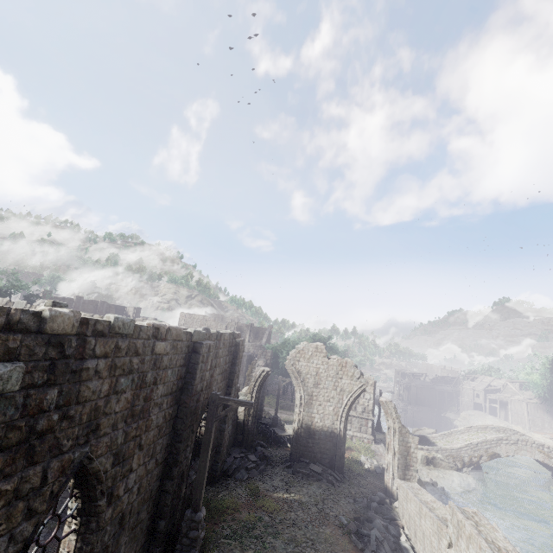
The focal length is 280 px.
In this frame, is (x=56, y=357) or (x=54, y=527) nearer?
(x=56, y=357)

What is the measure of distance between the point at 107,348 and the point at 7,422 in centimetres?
192

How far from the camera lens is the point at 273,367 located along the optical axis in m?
49.6

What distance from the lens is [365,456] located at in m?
21.8

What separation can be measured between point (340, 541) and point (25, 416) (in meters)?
12.1

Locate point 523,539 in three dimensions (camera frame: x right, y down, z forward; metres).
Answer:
(16.44, 17.53, 18.42)

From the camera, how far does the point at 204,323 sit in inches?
2469

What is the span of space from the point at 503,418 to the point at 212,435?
73061 millimetres

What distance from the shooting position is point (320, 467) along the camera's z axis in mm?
16641

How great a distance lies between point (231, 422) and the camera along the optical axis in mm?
15391

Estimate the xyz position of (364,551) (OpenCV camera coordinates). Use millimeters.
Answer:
(3278, 10287, 10336)

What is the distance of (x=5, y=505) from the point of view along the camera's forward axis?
401cm

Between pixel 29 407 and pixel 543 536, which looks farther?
pixel 543 536

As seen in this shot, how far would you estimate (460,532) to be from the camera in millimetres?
7555

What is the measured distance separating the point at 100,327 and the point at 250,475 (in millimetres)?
13907

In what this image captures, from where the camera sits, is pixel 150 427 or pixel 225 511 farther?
pixel 225 511

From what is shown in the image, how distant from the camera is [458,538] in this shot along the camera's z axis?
300 inches

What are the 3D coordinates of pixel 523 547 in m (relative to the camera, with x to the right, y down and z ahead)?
(15.67, 17.21, 17.56)

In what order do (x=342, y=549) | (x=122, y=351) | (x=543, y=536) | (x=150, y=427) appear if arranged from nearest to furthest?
1. (x=122, y=351)
2. (x=150, y=427)
3. (x=342, y=549)
4. (x=543, y=536)

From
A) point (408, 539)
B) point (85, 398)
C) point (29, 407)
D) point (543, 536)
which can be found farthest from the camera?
point (543, 536)

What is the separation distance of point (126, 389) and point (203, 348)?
3593mm

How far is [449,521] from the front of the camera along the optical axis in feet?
27.2

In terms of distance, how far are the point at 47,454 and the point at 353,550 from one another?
11279 mm
